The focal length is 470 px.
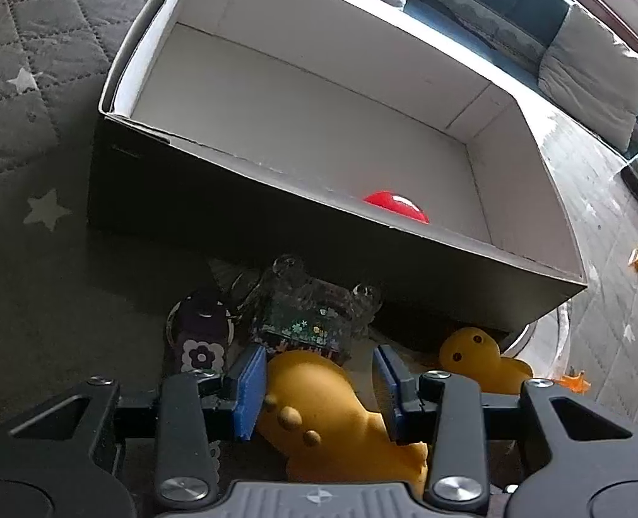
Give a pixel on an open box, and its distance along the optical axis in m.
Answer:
(166,141), 0.160 m

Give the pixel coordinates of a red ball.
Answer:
(395,206)

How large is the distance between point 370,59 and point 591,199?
1.153 ft

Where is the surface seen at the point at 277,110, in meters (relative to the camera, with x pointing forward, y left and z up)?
(0.306, 0.028, 0.100)

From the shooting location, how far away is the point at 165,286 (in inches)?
8.29

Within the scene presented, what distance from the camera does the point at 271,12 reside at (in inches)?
11.83

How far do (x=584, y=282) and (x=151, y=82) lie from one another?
0.295 m

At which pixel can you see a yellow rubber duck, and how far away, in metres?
[318, 412], 0.146 metres

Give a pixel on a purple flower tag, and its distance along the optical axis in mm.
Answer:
[200,340], 180 mm

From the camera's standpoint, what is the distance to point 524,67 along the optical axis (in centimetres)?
180.2

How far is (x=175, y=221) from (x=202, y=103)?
112 millimetres

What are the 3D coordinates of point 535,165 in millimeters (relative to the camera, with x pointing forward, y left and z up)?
(324, -164, 70)

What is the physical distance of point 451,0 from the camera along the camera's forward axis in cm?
164.1

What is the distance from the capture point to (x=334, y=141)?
12.49 inches

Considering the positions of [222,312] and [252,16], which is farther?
[252,16]

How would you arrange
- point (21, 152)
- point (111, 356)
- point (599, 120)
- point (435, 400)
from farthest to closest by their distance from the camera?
point (599, 120) → point (21, 152) → point (111, 356) → point (435, 400)

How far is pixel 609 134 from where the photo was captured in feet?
5.974

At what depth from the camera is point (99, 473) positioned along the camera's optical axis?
0.204ft

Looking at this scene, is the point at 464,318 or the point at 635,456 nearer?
the point at 635,456

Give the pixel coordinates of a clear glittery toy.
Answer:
(311,308)

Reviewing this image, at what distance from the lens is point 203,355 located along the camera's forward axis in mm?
177

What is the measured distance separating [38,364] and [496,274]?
0.221m
